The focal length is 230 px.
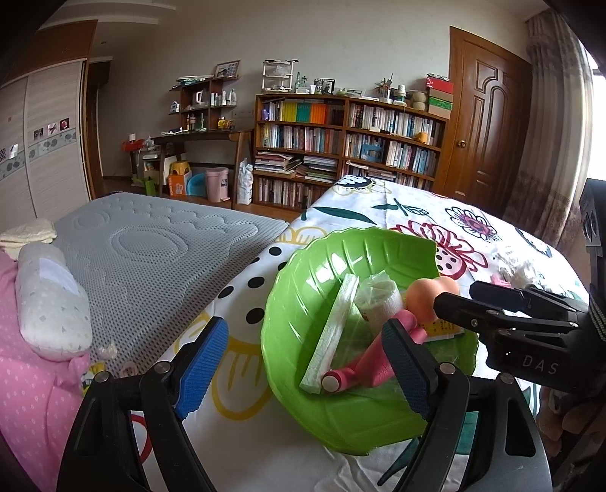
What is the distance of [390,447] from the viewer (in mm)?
111

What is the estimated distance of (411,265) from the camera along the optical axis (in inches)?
10.14

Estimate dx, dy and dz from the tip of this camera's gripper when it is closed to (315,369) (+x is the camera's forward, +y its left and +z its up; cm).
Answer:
(1.2, -0.8, -4.0)

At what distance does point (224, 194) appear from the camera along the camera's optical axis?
2227 millimetres

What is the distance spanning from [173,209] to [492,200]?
2521 millimetres

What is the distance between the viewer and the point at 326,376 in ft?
0.435

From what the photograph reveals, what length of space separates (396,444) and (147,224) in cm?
124.3

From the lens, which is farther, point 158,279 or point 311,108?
point 311,108

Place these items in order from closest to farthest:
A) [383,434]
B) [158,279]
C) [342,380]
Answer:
[383,434] → [342,380] → [158,279]

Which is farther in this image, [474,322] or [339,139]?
[339,139]

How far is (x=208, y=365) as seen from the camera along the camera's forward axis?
0.085 m

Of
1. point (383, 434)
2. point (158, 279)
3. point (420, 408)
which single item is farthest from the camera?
point (158, 279)

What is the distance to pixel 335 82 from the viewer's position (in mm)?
1570

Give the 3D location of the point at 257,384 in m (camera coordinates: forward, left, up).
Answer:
(0.151, 0.034, -0.094)

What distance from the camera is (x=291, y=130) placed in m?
1.835

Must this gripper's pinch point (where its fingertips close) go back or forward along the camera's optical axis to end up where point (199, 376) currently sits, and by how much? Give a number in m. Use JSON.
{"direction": "back", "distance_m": 0.055}

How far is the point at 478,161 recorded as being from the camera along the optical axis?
150.8cm

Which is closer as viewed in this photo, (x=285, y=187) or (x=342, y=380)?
(x=342, y=380)

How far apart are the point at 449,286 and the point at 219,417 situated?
8.07 inches

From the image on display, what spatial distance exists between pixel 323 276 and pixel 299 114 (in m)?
1.960

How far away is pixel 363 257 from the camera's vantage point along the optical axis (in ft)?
0.872

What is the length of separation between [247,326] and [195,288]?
1.794 feet

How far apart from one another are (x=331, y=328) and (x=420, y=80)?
211.4 centimetres

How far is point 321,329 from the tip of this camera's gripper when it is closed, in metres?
0.072

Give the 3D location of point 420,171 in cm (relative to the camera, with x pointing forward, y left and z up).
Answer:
(164.0, -94.4, 69.3)

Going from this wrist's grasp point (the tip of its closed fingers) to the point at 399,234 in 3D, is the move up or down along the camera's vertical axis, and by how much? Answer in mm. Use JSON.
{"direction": "up", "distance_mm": 62}

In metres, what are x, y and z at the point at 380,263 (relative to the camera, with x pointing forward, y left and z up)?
(0.267, -0.091, -0.008)
